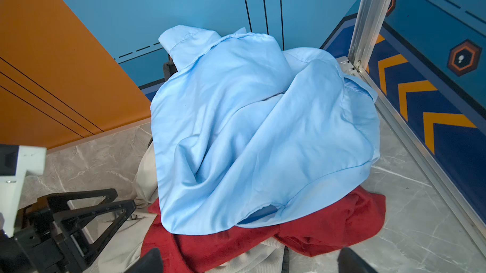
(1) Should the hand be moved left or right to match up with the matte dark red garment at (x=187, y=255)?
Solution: left
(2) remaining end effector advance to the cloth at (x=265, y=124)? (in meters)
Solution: 0.161
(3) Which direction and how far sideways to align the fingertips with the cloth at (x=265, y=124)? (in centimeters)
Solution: right by 2.3
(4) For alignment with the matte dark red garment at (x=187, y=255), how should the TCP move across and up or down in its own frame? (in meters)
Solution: left by 0.079 / down by 0.127
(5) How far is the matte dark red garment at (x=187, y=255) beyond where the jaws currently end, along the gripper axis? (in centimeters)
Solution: 9.2
